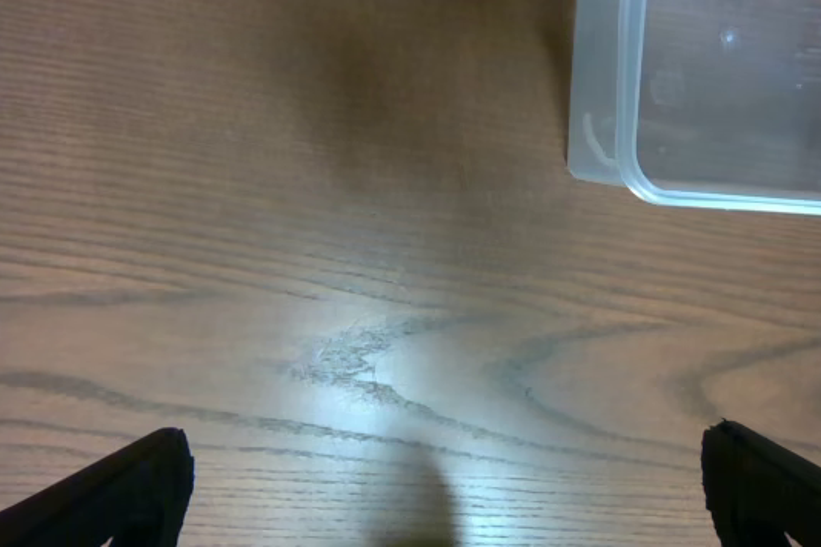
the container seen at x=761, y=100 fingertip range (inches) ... 11.0
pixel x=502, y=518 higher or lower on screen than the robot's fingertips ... lower
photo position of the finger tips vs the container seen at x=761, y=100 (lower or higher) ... lower
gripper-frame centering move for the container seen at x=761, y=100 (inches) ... right by 6.6; up by 1.4
